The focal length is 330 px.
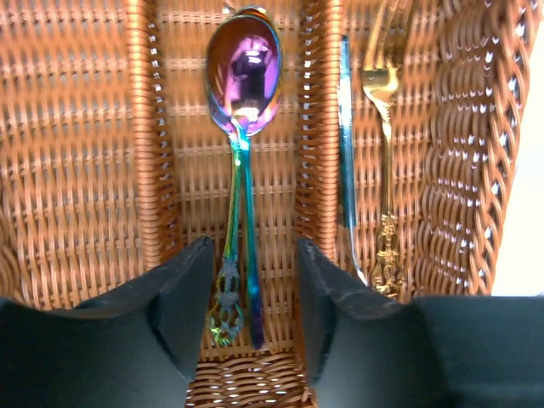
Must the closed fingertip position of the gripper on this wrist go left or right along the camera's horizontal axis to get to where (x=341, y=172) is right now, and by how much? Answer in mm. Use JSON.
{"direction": "right", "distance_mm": 53}

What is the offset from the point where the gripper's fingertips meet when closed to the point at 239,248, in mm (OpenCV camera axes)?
(-12, 10, 69)

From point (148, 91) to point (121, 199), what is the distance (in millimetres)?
81

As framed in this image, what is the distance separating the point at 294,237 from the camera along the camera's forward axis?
0.223 m

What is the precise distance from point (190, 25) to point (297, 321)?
0.647ft

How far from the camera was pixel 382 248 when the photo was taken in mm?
237

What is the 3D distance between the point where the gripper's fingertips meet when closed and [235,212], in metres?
0.062

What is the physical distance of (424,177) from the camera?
0.748 feet

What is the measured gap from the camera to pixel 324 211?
0.170 meters

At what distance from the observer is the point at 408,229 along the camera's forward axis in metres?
0.237

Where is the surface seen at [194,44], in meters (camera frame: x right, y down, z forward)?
(-0.040, -0.090, 0.184)

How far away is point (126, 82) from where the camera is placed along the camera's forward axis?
0.601ft

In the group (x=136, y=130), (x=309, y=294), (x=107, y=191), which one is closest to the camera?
(x=309, y=294)

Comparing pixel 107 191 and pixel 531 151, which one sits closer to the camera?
pixel 107 191

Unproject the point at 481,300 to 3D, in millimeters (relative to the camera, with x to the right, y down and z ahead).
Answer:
(22, 10, 34)

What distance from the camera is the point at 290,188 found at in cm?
21.5

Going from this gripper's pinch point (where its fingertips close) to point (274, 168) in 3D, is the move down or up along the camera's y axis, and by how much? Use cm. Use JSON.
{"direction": "up", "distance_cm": 4.1}

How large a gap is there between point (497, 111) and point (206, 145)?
161 mm

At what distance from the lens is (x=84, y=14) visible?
0.564ft

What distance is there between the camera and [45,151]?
0.185 metres

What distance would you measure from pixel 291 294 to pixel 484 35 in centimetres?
19.2

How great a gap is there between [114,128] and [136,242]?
0.070 metres

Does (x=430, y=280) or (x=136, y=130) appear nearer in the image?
(x=136, y=130)

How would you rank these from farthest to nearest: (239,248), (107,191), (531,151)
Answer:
(531,151)
(239,248)
(107,191)

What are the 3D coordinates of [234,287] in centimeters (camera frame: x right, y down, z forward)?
(-2.1, 5.4, 22.2)

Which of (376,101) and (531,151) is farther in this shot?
(531,151)

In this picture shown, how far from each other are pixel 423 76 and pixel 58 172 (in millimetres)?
231
